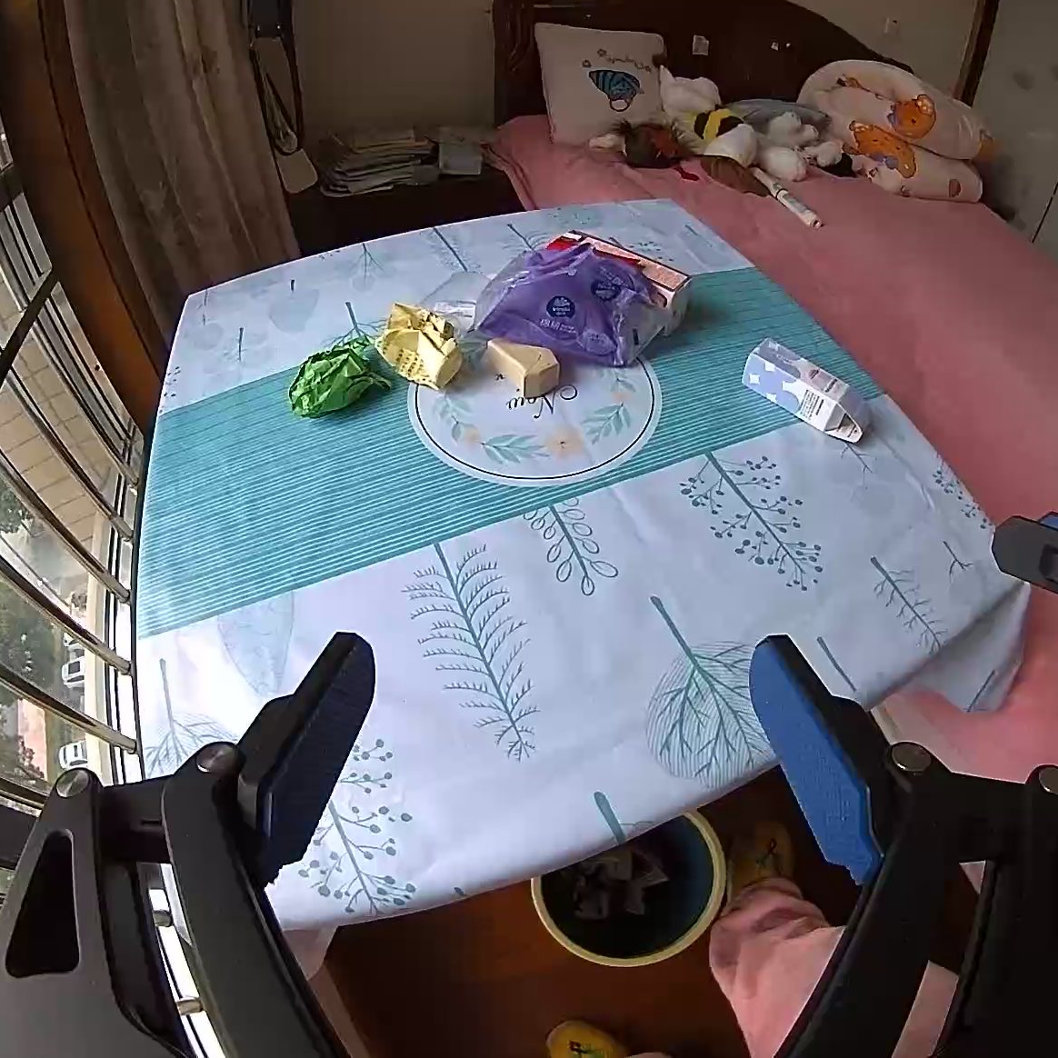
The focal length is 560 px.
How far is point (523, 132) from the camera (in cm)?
127.4
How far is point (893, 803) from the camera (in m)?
0.07
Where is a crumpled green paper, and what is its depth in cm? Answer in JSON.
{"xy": [336, 380], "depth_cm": 40.6}
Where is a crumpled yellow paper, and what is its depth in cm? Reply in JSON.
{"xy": [421, 344], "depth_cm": 42.9}
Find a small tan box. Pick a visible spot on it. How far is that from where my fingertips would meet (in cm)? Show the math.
Where the fingertips would meet: at (557, 636), depth ~ 13.1 cm
Small tan box: at (525, 366), depth ~ 43.1 cm
Ahead = object depth - fingertip depth = 43.1 - 13.1 = 30.0 cm
Right of the fingertips ~ -2.5 cm
Down from the fingertips ~ -13.1 cm
Straight-line distance = sqrt(ahead**2 + right**2 + down**2) = sqrt(30.0**2 + (-2.5)**2 + (-13.1)**2) = 32.8 cm
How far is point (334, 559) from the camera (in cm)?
34.8
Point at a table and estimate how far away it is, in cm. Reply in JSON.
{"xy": [719, 567], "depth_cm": 35.6}
